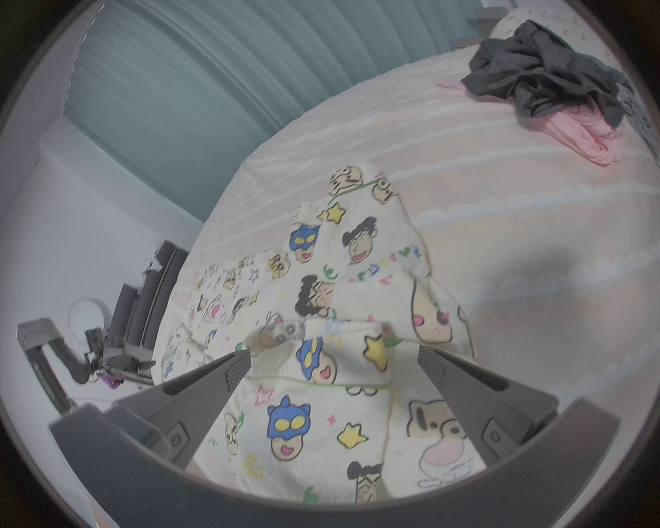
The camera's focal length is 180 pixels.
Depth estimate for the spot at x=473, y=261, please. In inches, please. 4.5 inches
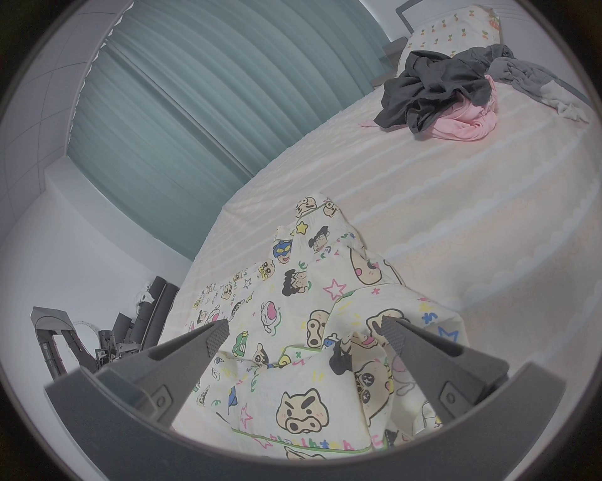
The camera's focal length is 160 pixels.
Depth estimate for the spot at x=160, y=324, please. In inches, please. 53.0 inches
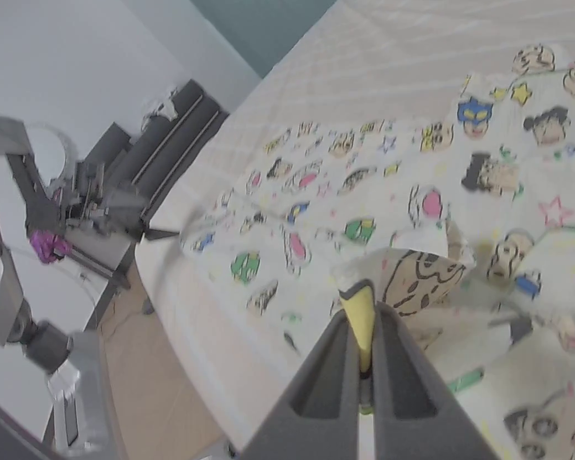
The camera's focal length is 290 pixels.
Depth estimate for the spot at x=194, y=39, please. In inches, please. 75.5 inches
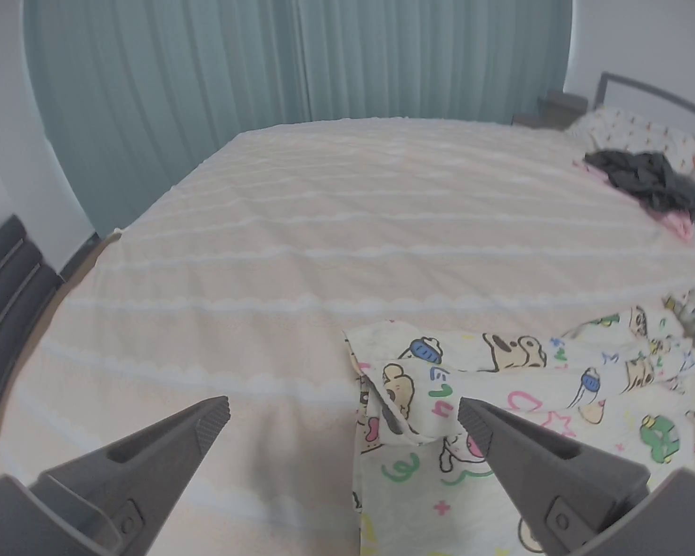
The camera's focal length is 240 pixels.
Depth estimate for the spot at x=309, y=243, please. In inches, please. 11.1 inches
